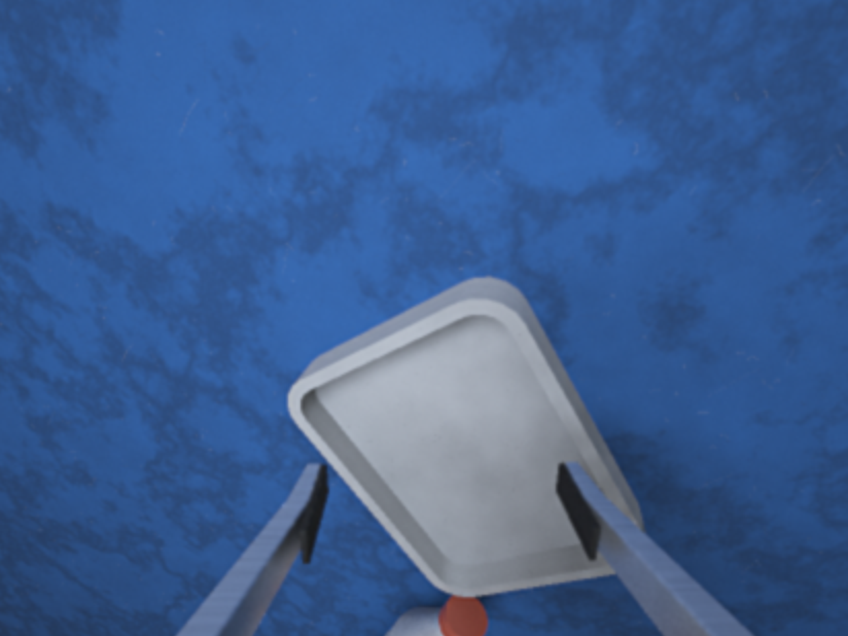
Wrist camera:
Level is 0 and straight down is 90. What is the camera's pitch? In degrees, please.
61 degrees
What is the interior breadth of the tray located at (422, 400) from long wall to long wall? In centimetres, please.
12.4 cm
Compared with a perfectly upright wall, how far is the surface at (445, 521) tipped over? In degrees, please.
90 degrees
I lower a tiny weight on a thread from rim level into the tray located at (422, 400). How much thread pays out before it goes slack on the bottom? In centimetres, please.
1.9 cm
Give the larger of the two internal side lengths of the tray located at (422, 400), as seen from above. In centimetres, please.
17.1 cm
